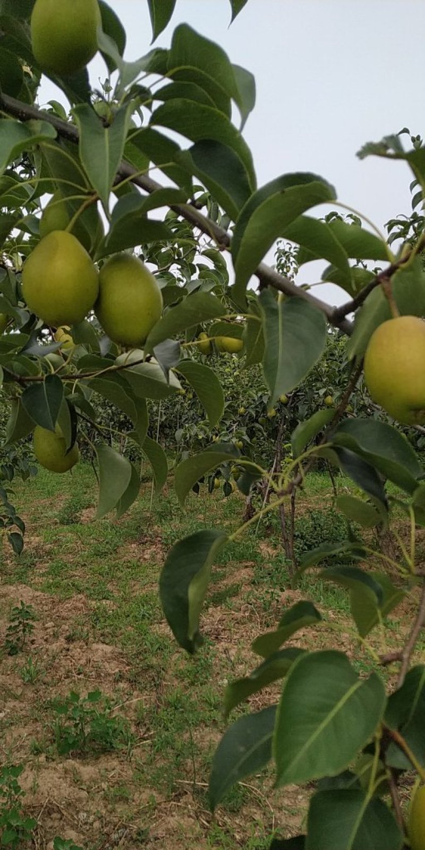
- From where the camera is, is the green leaf at (325,717) the more distant one compared to the yellow-green pear at (59,280)? (Y/N)
- N
- Tell me how far into the scene the weed at (88,724) sits, measured from the camera. Report lengths in cm.
- Maybe 243.0 cm.
- Pixel (411,333) vs pixel (69,255): is the first one nearer the camera? (Y/N)
- Y
- How far is pixel (62,3) from where the picture was taken in cm?
- Depth: 72.3 cm.
- Determine whether pixel (405,299) is positioned at a distance of less than 40 cm from the camera. (Y/N)
- N
